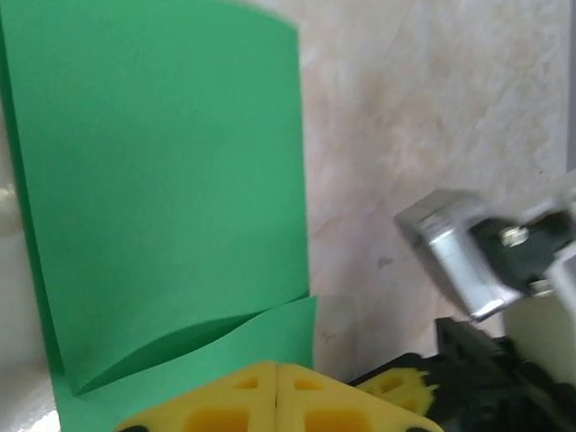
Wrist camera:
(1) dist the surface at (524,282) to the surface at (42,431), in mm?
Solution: Estimated: 137 millimetres.
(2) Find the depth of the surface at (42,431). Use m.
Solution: Roughly 0.096 metres.
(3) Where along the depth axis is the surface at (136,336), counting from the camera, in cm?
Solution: 11.3 centimetres.
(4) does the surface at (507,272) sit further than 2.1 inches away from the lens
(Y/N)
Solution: Y.
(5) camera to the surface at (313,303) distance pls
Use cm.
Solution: Its depth is about 16.9 centimetres.
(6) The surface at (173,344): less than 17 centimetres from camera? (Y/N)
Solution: Y.
